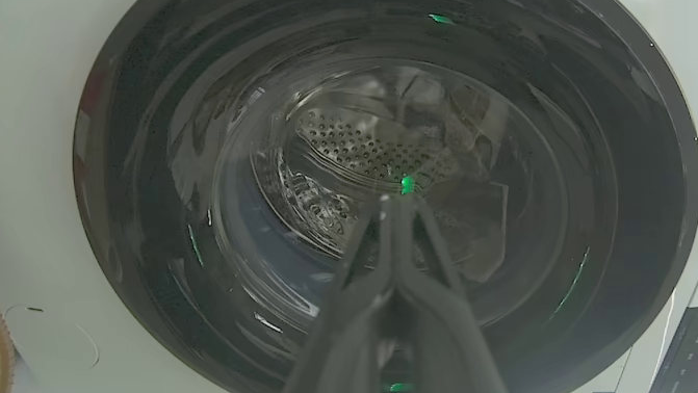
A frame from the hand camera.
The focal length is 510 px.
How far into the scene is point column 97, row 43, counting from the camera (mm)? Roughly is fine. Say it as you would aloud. four hundred eight millimetres
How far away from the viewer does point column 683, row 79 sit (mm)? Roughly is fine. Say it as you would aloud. three hundred fifty-one millimetres
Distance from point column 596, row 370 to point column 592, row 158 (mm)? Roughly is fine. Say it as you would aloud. two hundred twenty millimetres
